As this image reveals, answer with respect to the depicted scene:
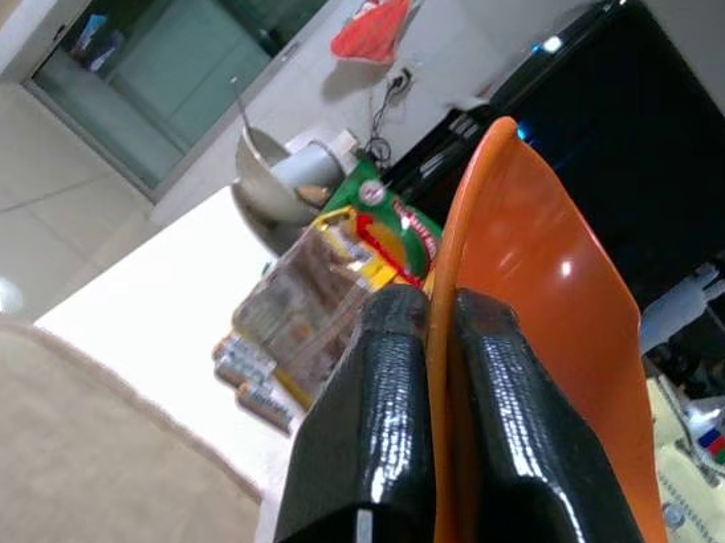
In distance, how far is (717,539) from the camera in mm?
404

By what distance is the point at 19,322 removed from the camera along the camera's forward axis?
1.012 ft

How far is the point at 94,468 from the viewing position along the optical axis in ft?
0.888

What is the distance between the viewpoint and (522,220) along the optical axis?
162 millimetres

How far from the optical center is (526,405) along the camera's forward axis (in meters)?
0.063

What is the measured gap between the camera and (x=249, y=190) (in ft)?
2.151

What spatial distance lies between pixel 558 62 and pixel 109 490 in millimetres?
524

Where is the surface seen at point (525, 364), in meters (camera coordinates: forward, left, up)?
(0.070, -0.021, -0.012)

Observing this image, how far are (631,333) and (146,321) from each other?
30.7 cm

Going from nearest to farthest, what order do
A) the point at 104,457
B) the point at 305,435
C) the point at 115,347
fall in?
the point at 305,435 < the point at 104,457 < the point at 115,347

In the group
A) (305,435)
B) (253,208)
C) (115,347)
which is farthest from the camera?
(253,208)

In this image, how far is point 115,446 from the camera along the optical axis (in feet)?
0.946

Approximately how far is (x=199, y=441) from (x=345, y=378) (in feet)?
0.976

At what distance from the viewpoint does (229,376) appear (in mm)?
402

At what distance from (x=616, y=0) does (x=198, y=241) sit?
476mm

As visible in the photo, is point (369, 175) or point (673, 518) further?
point (369, 175)

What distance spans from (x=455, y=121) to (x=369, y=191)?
23.9 centimetres

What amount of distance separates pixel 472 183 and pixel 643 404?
0.162 metres

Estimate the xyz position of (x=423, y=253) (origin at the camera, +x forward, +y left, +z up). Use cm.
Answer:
(51.5, -5.9, 1.7)

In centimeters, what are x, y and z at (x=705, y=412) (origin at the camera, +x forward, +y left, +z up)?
(49.4, -32.6, -13.4)

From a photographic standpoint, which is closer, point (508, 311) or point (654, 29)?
point (508, 311)

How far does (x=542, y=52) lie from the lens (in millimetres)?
585

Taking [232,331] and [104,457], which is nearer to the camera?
[104,457]
